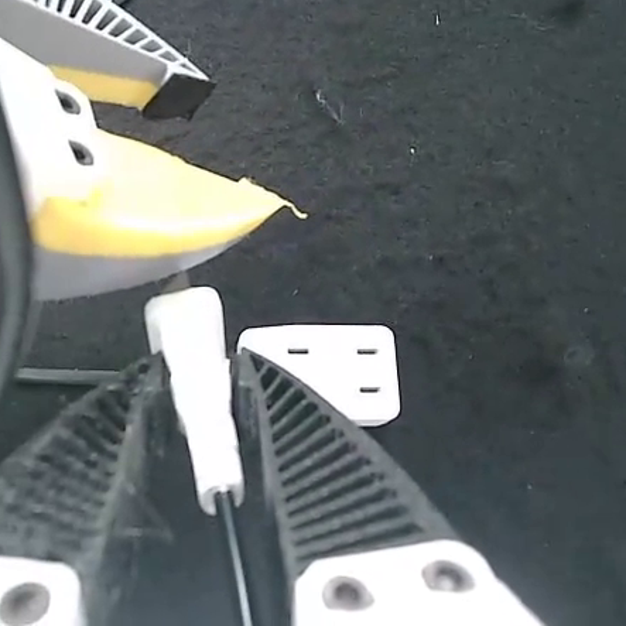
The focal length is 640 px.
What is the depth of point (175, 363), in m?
0.119
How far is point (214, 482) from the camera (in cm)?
11.0
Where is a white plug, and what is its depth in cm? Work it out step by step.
Pixel: (185, 321)
Opposite edges: (180, 291), (214, 497)
Apparent span = √((214 - 180)² + (497 - 291)²) = 209 px
True span ≈ 3.8 cm
Depth = focal length × true span / apparent span = 640 × 3.8 / 209 = 11.6 cm
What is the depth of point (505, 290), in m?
0.231
